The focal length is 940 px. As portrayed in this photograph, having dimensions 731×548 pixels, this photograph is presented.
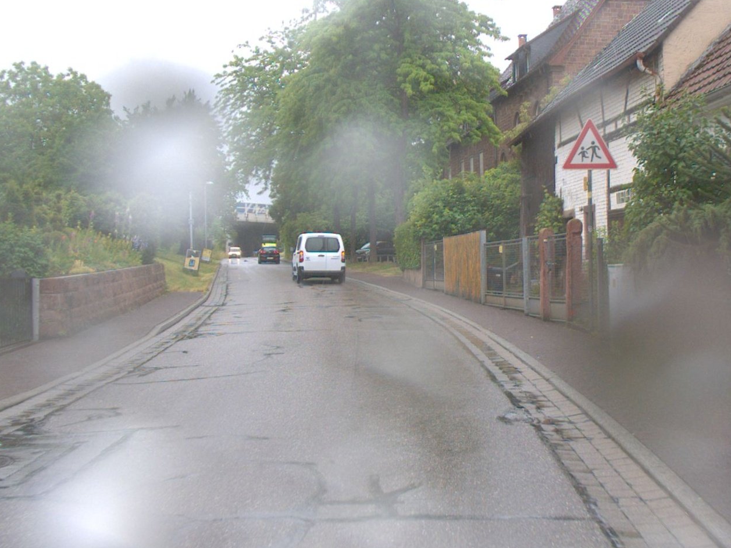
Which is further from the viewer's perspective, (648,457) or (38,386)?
(38,386)

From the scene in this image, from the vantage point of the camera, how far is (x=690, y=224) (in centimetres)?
991

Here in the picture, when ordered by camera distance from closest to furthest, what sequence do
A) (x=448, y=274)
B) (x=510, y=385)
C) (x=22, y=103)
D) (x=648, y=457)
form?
(x=648, y=457), (x=510, y=385), (x=448, y=274), (x=22, y=103)

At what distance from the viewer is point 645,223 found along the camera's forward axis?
11565 mm

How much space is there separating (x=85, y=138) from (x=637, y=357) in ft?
92.7

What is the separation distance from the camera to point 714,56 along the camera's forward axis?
17446 mm

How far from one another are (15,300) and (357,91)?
80.8 feet

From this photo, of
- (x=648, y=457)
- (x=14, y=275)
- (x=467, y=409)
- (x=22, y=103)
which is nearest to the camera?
(x=648, y=457)

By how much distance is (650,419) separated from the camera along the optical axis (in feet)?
24.4

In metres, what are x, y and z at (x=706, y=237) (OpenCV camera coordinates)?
(3.65, -0.36, 9.80)

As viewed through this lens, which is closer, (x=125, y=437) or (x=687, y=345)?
(x=125, y=437)

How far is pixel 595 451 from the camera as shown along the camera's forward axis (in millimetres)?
6732

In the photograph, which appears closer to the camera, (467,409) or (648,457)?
(648,457)

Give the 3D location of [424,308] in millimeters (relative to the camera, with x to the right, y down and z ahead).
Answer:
(1315, 742, 21043)

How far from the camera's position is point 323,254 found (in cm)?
3420

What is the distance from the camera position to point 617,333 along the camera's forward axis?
11291 mm

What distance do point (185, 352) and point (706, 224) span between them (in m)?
7.42

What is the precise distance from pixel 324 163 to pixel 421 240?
1932 centimetres

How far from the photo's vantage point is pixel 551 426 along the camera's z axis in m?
7.68

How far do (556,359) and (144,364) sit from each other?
5.33 meters

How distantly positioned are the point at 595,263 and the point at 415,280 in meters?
18.2

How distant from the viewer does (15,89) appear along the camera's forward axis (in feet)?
233

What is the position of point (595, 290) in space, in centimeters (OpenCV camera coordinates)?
(346, 24, 1393)
